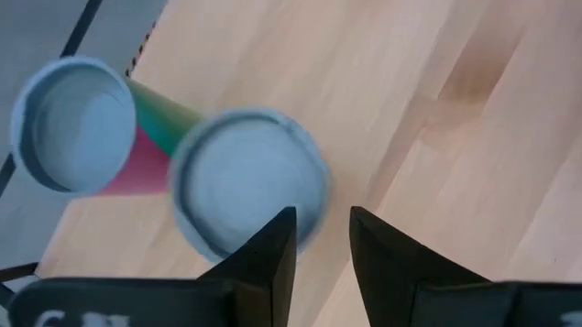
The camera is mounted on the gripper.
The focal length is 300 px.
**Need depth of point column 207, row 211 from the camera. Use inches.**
4.8 inches

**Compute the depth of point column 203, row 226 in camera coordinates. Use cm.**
12.0 centimetres

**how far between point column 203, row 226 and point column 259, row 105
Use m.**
0.110 metres

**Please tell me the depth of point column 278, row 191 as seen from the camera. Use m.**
0.120 metres

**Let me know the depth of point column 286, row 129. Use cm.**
11.9 centimetres

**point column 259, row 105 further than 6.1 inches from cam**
yep

